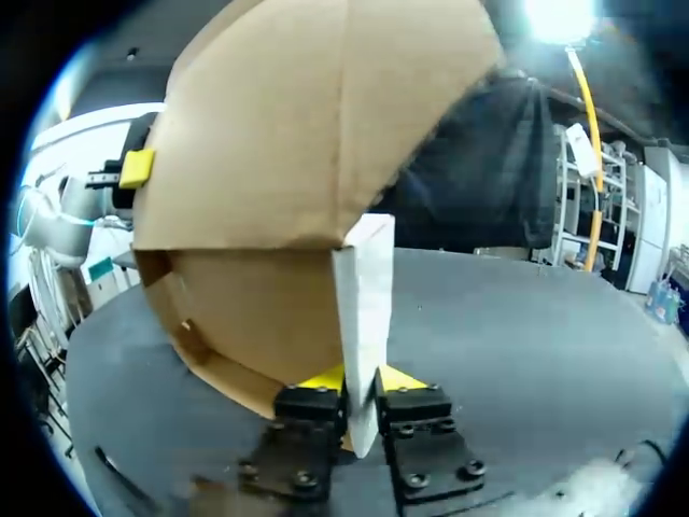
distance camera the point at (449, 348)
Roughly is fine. That's 21 cm.
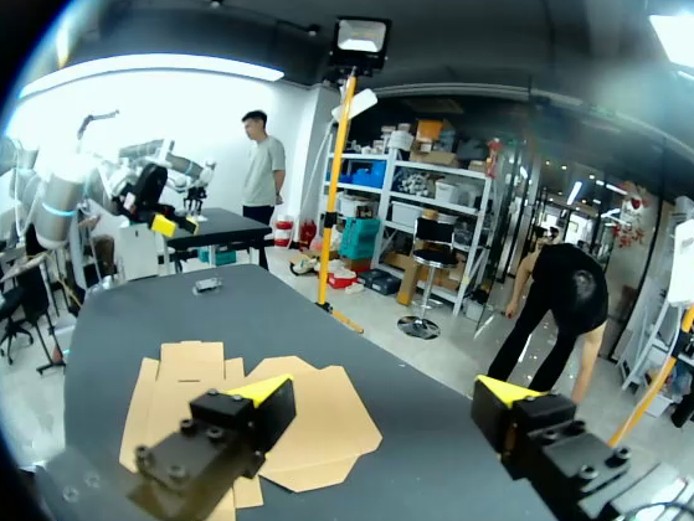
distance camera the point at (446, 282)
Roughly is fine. That's 258 cm.
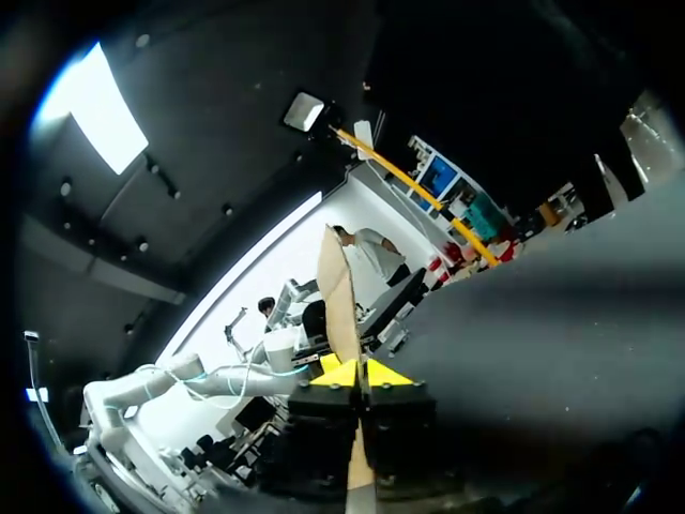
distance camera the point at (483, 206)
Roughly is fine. That's 217 cm.
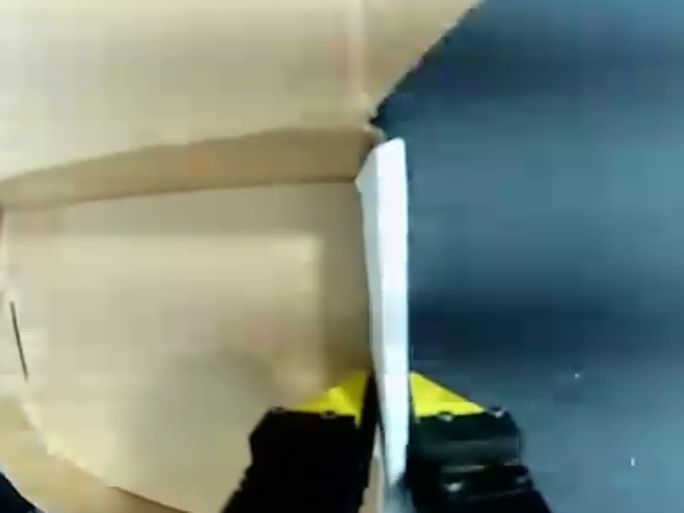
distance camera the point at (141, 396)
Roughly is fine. That's 12 cm.
